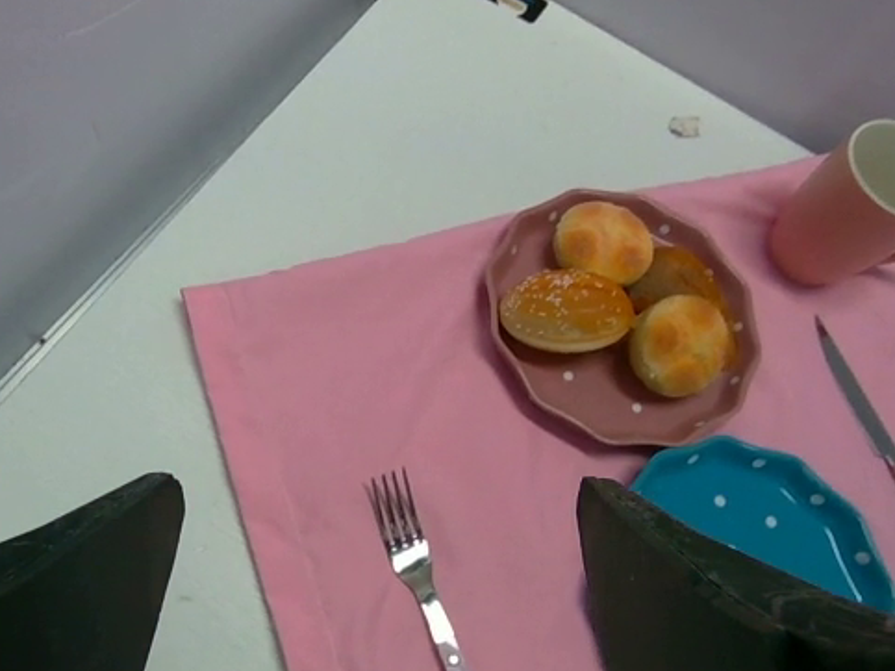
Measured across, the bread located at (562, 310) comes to 5.1 centimetres.
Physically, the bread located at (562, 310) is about 8.4 centimetres in length.
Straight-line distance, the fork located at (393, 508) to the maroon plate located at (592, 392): 15.5 centimetres.
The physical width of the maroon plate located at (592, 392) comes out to 19.3 centimetres.
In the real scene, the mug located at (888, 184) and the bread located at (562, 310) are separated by 26.6 centimetres, point to point.
